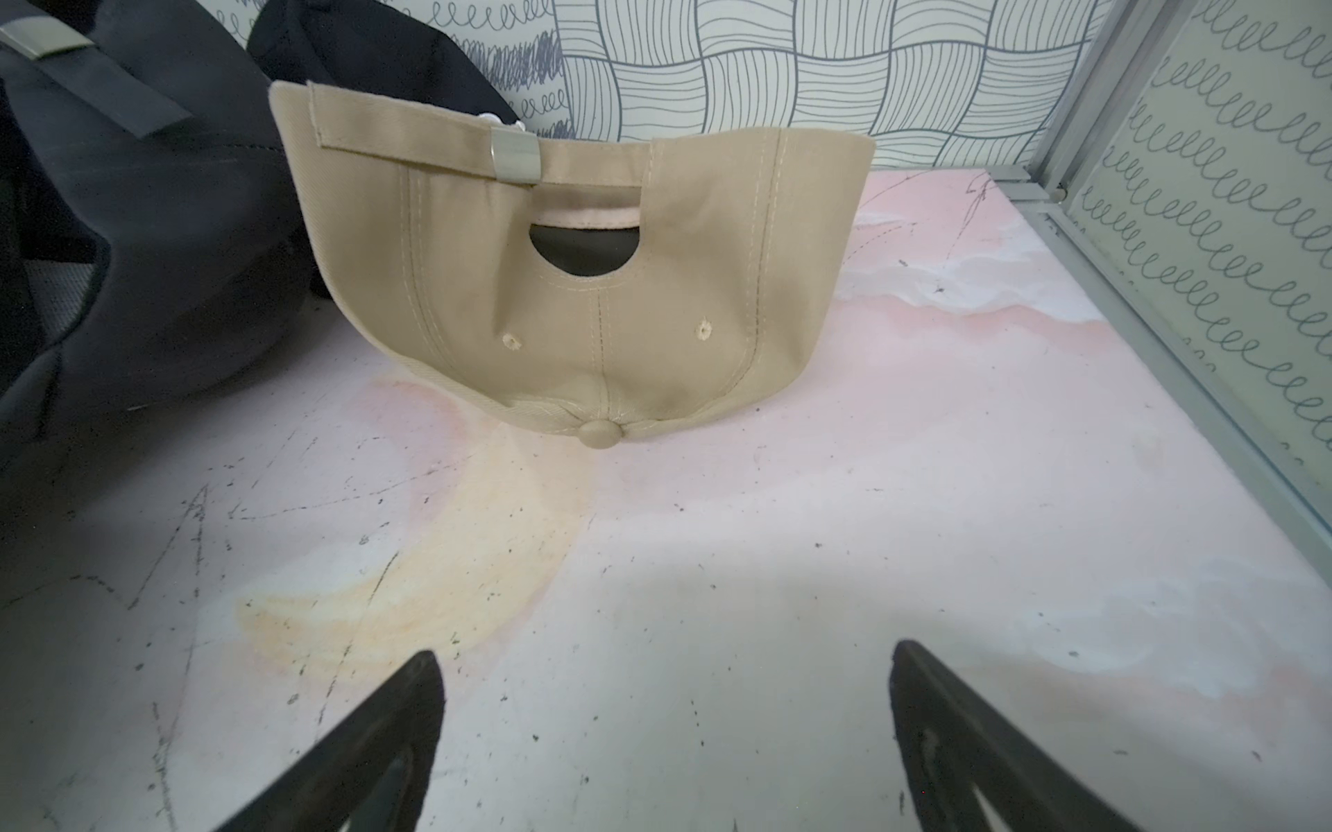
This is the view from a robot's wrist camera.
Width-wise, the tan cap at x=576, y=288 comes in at 12.8 centimeters.
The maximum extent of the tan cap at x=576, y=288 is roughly 18.1 centimeters.
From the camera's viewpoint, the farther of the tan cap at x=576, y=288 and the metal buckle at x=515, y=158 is the tan cap.
